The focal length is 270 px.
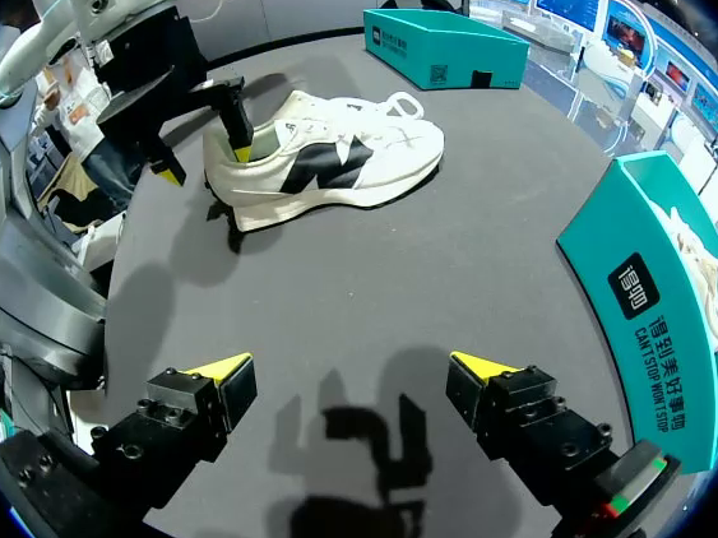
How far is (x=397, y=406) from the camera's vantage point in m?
0.21

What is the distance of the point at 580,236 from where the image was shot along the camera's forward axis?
22.9cm

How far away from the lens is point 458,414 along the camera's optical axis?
200mm

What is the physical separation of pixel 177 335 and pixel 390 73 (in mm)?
663

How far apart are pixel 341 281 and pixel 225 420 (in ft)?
0.65

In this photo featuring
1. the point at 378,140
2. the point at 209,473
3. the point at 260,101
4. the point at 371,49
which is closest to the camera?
the point at 209,473

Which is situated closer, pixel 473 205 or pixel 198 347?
pixel 198 347

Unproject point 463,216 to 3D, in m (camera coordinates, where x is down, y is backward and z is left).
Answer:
(-0.062, -0.300, -0.124)

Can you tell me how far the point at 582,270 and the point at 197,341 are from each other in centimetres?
43.8

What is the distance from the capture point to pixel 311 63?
1.938ft

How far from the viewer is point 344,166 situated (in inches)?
10.56

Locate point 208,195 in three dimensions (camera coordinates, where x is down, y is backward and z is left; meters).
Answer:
(-0.107, -0.345, 0.222)

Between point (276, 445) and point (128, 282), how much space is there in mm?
302

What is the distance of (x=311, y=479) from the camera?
7.01 inches

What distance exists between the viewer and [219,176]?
0.24 m

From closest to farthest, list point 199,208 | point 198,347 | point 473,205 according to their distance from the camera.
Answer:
point 198,347 < point 473,205 < point 199,208

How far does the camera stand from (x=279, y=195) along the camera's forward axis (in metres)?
0.27

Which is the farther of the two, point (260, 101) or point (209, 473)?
point (260, 101)

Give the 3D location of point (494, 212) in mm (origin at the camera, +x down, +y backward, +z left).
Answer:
(-69, -300, -167)

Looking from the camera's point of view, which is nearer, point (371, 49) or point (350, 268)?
point (350, 268)

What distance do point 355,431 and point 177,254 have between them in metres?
0.30

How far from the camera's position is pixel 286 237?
0.30m

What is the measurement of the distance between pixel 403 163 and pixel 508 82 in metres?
0.49
